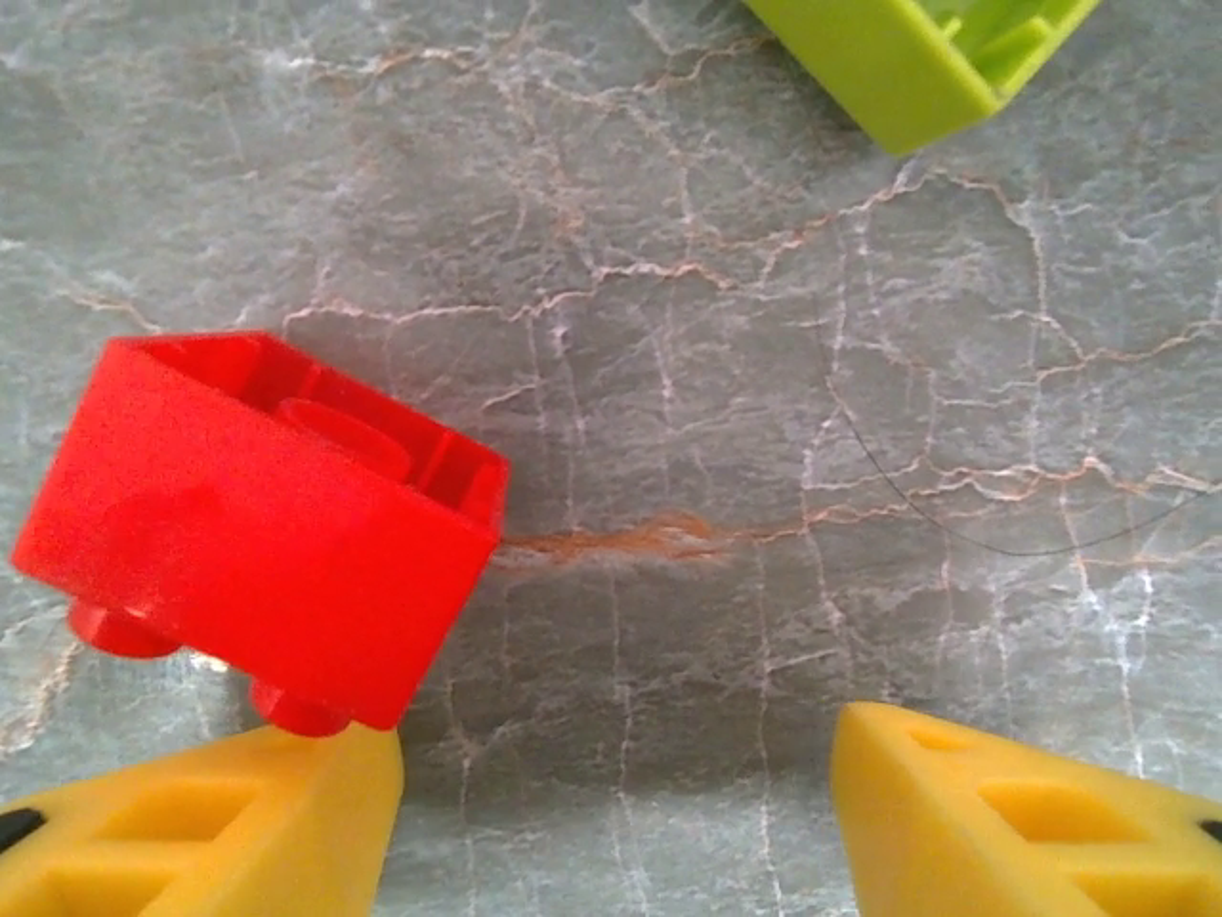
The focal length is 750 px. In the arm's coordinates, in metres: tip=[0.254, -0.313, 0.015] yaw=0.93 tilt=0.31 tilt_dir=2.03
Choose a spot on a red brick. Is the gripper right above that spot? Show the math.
Red brick: at (258, 526)
Where the gripper would land: (608, 728)
Error right in the image ~ -0.029 m
Error up in the image ~ 0.037 m
Image right, in the arm's axes = (cos(yaw), sin(yaw)) = (cos(0.93), sin(0.93)) = (0.598, 0.802)
Image up, in the arm's axes = (-sin(yaw), cos(yaw)) = (-0.802, 0.598)
Move = error right * image right + error up * image up = -0.029 * (0.598, 0.802) + 0.037 * (-0.802, 0.598) = (-0.047, -0.001) m
Goal = tip + move = (0.254, -0.313) + (-0.047, -0.001) = (0.207, -0.314) m
Length of the move = sqrt((-0.047)**2 + (-0.001)**2) = 0.047 m
Lined up (within 0.02 m)? 0.047 >= 0.02, so no
